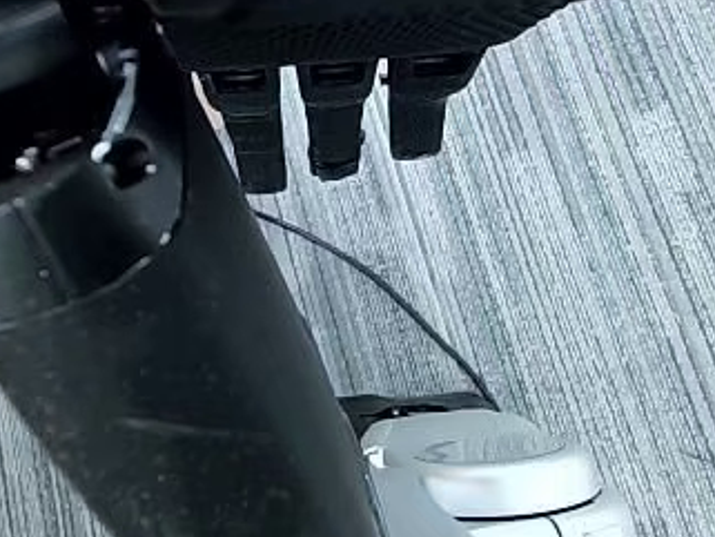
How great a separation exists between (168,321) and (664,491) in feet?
2.040

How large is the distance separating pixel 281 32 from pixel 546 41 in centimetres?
64.9

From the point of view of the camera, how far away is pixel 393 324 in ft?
2.083

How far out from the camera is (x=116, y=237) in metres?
0.063

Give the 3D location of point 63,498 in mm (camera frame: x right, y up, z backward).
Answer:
(-283, -221, -625)

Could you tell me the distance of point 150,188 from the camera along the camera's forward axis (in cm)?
6.4

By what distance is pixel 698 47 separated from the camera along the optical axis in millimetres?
641

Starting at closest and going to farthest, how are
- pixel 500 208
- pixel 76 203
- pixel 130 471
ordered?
pixel 76 203
pixel 130 471
pixel 500 208

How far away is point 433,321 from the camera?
631 millimetres

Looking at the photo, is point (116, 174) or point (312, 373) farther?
point (312, 373)

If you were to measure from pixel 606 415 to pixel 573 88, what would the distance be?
292 mm

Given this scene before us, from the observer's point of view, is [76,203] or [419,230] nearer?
[76,203]

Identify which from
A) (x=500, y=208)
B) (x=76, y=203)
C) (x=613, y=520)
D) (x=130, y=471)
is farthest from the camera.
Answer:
(x=500, y=208)

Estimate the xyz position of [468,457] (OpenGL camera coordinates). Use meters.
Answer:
(0.048, -0.085, -0.317)

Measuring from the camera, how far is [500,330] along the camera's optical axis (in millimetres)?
626

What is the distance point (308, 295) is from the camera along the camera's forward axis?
0.645m

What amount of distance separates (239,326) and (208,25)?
0.111 feet

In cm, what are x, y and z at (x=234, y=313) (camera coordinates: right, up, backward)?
(-1.4, -0.5, -7.6)

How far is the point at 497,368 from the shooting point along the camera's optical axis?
62.3cm

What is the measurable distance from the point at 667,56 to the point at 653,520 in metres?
0.399

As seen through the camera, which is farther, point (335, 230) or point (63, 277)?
point (335, 230)

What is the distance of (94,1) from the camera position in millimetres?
57
